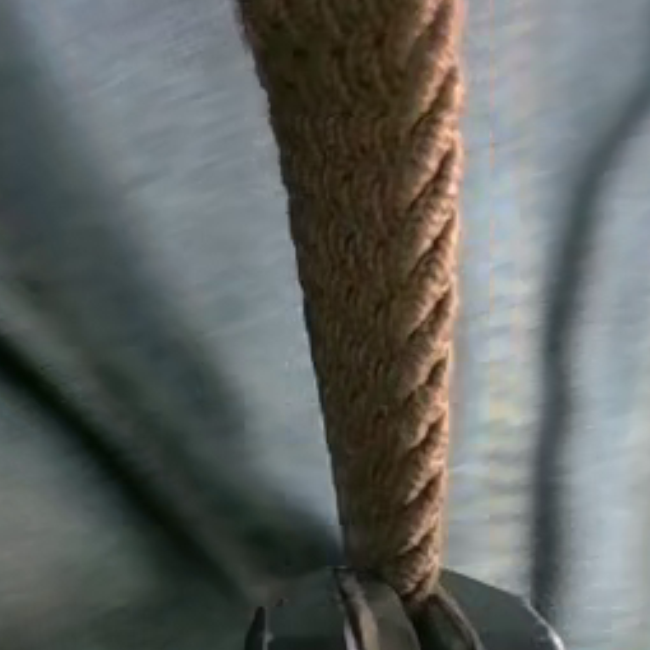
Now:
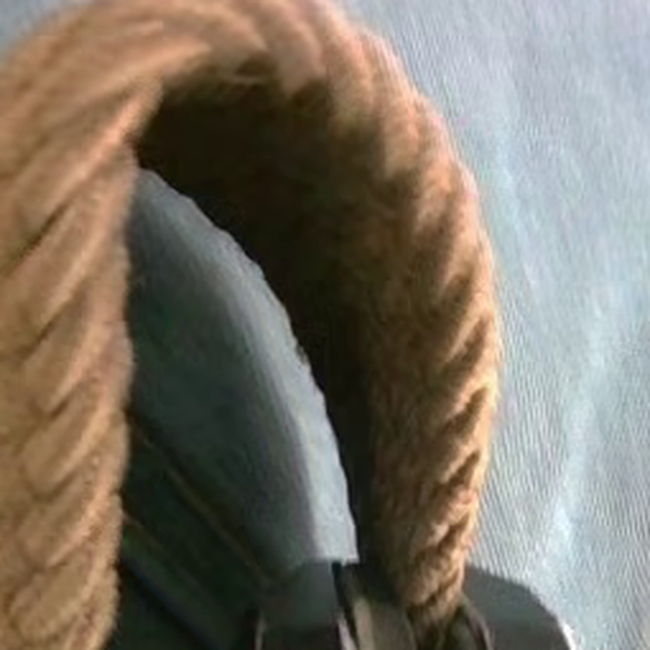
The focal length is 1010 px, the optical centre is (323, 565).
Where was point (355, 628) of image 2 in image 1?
on the gripper
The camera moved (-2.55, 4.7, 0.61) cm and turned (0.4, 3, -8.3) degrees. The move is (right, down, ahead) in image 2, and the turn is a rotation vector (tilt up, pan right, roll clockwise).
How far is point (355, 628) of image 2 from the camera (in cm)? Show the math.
In image 1: it moves with the camera, so can't triangulate
Depth ≈ 7.3 cm
